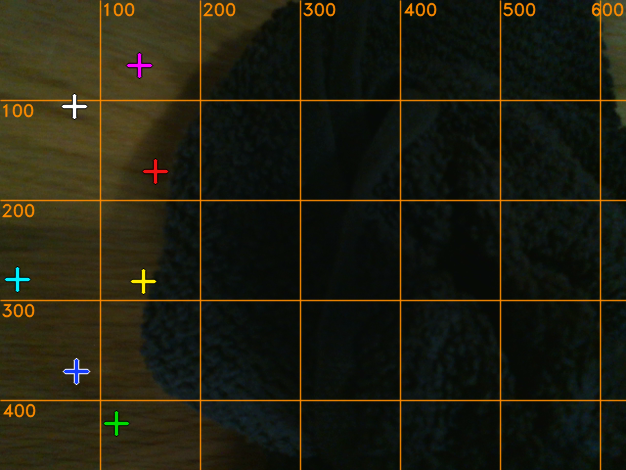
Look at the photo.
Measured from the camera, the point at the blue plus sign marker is 16.4 centimetres away.
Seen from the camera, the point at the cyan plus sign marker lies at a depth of 15.9 centimetres.
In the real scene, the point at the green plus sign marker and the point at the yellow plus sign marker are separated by 4.0 centimetres, point to point.
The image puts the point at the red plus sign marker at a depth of 16.6 centimetres.
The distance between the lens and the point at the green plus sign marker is 16.7 centimetres.
